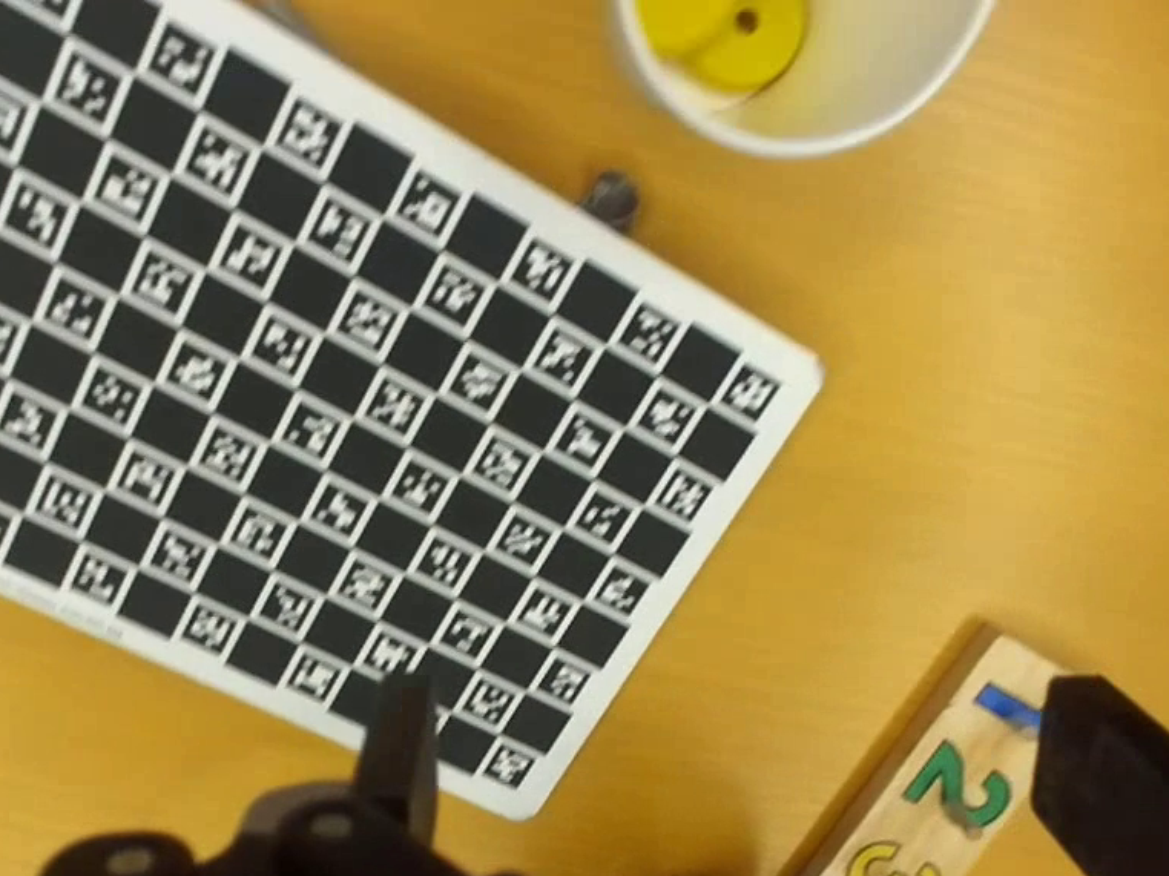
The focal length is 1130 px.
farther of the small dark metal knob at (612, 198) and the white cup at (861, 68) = The small dark metal knob
